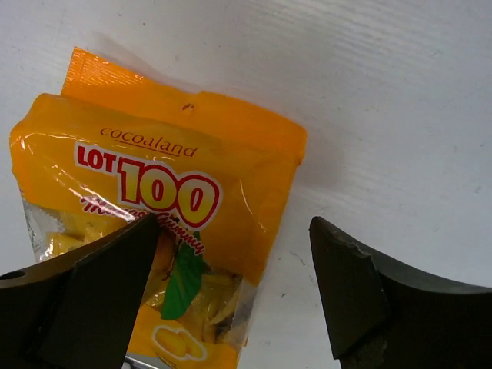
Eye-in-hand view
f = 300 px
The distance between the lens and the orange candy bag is 128 mm.
